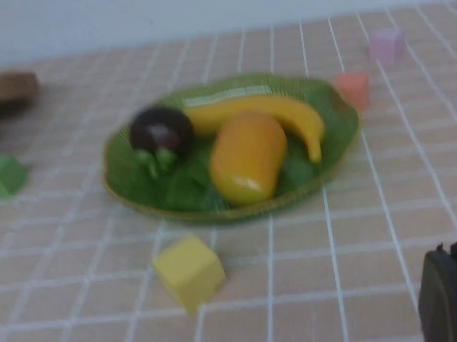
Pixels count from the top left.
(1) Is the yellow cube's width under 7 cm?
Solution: yes
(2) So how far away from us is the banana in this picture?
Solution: 42.6 cm
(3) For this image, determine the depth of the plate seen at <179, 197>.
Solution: 41.1 cm
